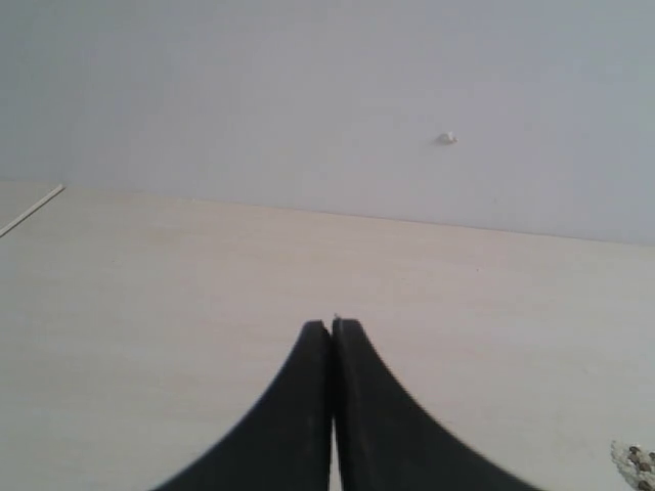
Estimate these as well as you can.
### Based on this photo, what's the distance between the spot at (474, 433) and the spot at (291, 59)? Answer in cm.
45.5 centimetres

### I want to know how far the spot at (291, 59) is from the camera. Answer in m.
0.618 metres

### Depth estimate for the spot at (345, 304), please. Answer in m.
0.528 metres

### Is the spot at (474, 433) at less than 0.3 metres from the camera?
No

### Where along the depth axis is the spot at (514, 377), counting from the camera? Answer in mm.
448 millimetres

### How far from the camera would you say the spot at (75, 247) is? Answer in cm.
58.9 centimetres

